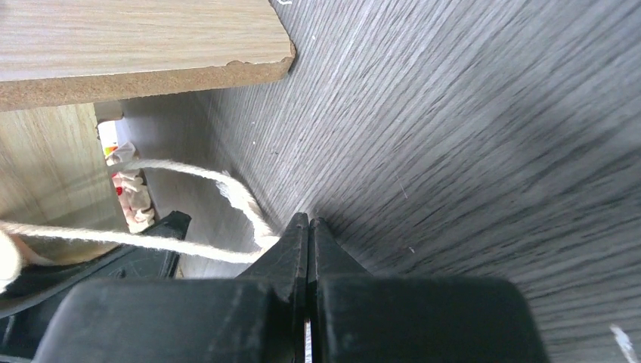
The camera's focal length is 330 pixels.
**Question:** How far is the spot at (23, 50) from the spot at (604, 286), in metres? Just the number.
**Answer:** 0.149

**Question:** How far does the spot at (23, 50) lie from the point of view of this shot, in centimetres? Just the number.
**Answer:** 8.4

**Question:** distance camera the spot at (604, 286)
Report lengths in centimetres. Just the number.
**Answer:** 6.8

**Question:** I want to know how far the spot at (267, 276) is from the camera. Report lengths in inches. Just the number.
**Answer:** 3.2

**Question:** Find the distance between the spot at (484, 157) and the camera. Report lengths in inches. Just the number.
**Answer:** 3.2

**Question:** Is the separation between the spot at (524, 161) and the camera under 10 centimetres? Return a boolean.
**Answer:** true

